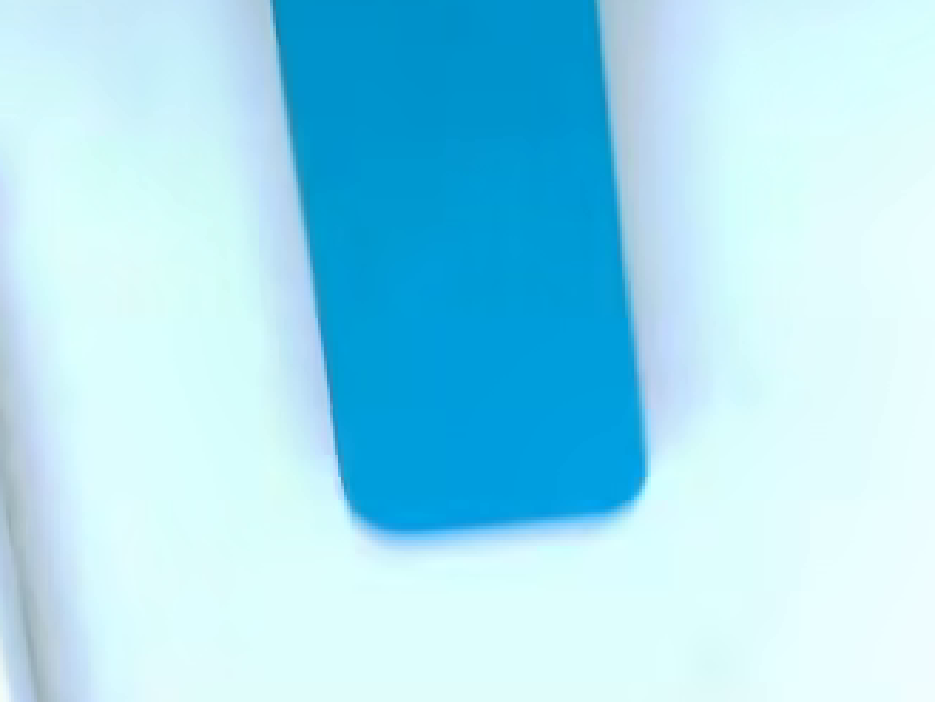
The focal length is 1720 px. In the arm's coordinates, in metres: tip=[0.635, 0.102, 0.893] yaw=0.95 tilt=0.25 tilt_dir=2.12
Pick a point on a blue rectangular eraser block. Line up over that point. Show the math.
Blue rectangular eraser block: pixel (453, 214)
Going straight down, the gripper lands at: (389, 138)
Error right in the picture ≈ 0.010 m
Error up in the picture ≈ -0.012 m
Picture right, in the arm's axes = (cos(yaw), sin(yaw)) = (cos(0.95), sin(0.95)) = (0.582, 0.813)
Picture up, in the arm's axes = (-sin(yaw), cos(yaw)) = (-0.813, 0.582)
Move = error right × picture right + error up × picture up = 0.010 × (0.582, 0.813) + (-0.012) × (-0.813, 0.582) = (0.016, 0.001) m
Goal = tip + move = (0.635, 0.102) + (0.016, 0.001) = (0.651, 0.103) m
Distance to move = √(0.016² + 0.001²) = 0.016 m
Lined up already (within 0.02 m)? 0.016 < 0.02, so yes
